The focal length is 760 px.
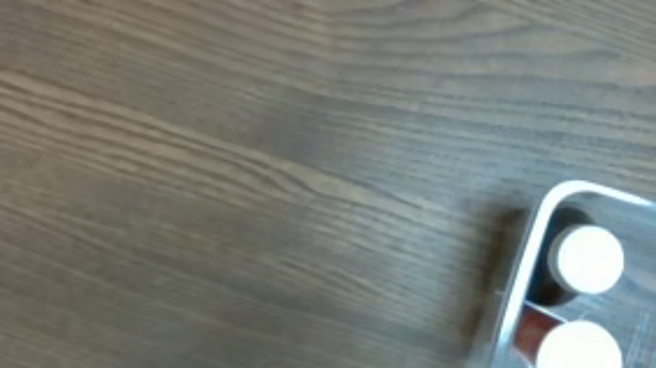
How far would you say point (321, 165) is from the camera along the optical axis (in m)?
0.432

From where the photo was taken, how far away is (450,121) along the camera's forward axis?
17.00 inches

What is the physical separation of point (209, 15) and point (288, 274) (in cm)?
15.3

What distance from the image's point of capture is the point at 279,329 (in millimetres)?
427

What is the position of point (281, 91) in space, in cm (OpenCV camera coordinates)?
(-2.5, -5.2, 43.5)

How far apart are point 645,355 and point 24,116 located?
1.238 ft

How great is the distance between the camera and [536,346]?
30.7 centimetres

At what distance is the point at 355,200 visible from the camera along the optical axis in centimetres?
43.0

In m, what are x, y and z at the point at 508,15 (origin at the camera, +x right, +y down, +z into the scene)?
(0.107, -0.099, 0.435)

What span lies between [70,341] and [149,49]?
0.167 meters

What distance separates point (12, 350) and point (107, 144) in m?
0.123

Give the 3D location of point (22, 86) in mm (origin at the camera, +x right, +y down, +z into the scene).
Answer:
(-166, -53, 438)

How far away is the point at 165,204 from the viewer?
0.432 metres

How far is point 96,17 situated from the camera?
440 millimetres

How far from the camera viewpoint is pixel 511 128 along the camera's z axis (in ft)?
1.414

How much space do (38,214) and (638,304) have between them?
344 mm

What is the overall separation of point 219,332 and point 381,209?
11.3 cm

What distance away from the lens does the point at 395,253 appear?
16.84 inches
